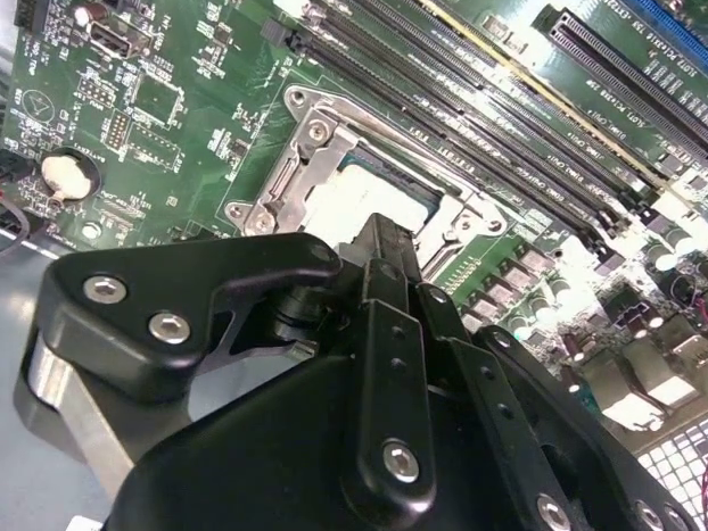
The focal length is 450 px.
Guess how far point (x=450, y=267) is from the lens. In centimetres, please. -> 20.4 centimetres
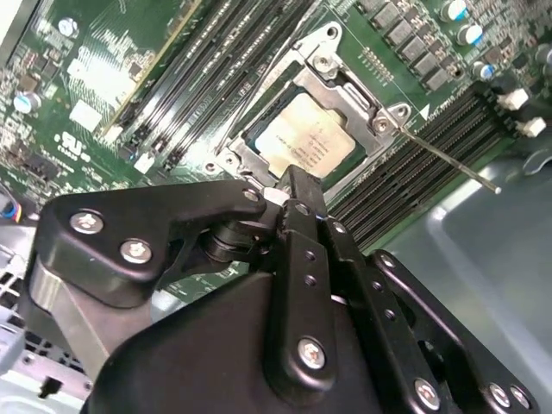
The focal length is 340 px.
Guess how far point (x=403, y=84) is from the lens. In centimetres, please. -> 17.9 centimetres
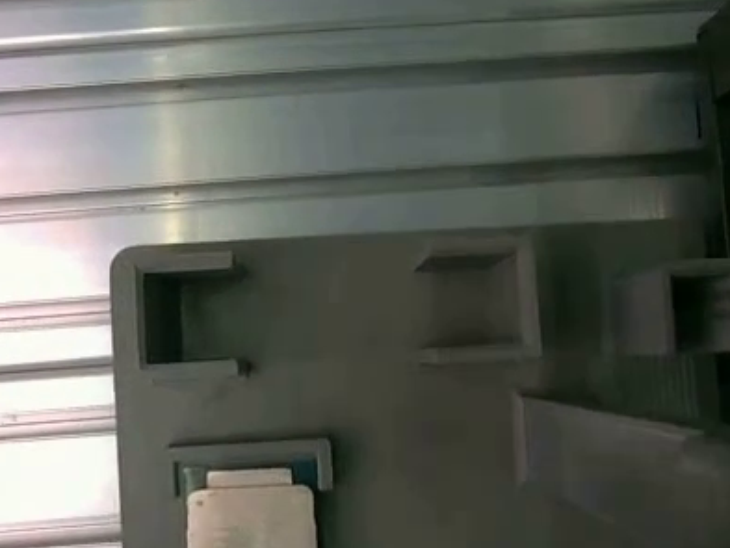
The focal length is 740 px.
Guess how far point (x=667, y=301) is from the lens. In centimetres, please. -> 23.4 centimetres
